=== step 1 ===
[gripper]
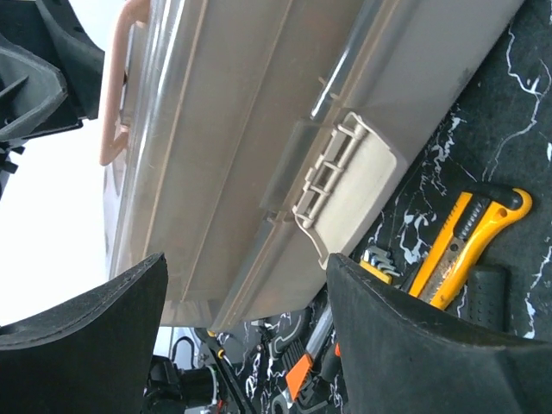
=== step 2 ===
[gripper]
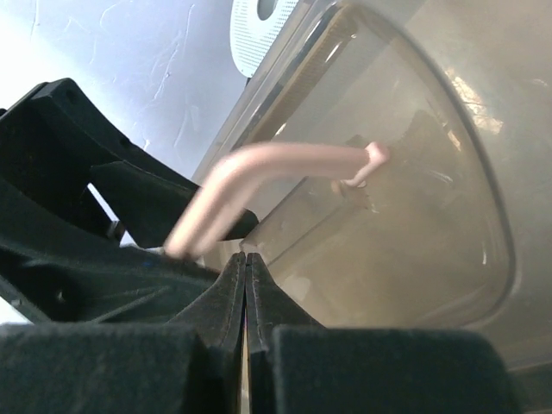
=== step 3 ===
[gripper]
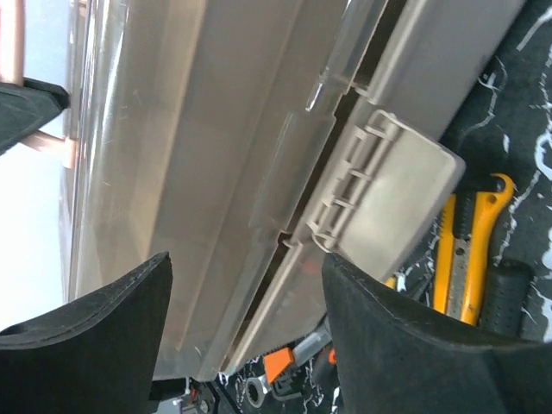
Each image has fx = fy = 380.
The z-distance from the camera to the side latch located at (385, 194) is 20.3 cm.
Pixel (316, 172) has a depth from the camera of 22.5 cm.
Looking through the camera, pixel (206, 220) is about 22.0 cm away.
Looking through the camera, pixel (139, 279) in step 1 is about 10.6 cm away.
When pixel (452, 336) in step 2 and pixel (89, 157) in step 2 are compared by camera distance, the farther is pixel (89, 157) in step 2.
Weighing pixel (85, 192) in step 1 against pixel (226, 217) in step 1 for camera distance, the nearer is pixel (226, 217) in step 1.
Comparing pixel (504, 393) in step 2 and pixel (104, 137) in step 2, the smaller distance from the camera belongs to pixel (504, 393) in step 2.
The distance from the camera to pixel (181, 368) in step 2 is 3.2 cm.
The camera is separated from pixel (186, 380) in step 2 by 3.3 cm.
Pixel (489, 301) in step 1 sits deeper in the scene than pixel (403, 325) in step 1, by 16.6 cm.
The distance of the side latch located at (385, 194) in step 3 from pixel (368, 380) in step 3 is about 12.5 cm.
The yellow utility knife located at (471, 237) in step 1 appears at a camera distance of 24.9 cm.
